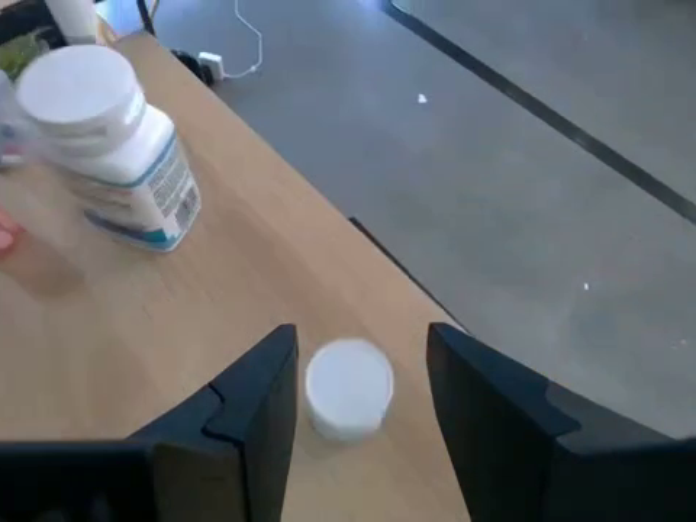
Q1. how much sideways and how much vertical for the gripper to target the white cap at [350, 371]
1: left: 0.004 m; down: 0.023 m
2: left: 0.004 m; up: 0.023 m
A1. 1: left: 0.004 m; down: 0.023 m

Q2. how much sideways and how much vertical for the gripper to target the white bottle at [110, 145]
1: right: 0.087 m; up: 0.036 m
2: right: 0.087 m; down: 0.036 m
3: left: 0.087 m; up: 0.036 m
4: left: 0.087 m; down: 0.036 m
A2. 3: left: 0.087 m; up: 0.036 m

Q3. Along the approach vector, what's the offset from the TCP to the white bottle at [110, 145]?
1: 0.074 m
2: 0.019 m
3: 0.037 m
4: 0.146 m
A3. 1: 0.074 m

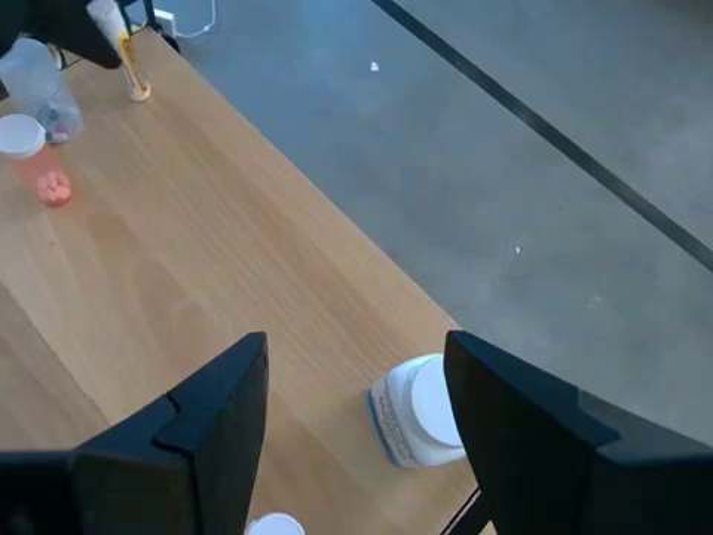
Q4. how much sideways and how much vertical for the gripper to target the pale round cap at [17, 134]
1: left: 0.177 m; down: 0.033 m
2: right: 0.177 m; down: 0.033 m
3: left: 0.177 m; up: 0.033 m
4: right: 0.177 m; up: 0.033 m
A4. 3: left: 0.177 m; up: 0.033 m

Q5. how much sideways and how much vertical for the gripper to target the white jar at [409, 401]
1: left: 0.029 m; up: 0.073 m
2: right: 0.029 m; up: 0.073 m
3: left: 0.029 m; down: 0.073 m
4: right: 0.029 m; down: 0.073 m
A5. 4: right: 0.029 m; down: 0.073 m

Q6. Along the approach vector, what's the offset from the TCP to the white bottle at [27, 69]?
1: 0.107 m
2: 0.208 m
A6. 2: 0.208 m

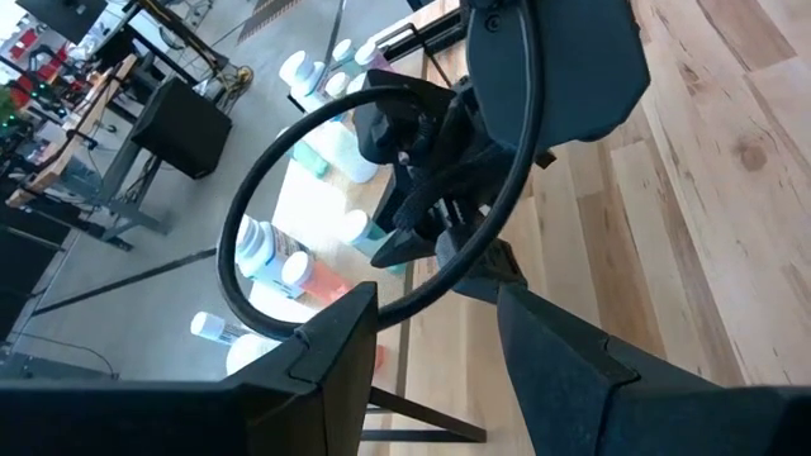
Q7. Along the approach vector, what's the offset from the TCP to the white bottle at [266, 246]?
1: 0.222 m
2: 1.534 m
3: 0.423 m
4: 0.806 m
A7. 1: 0.222 m

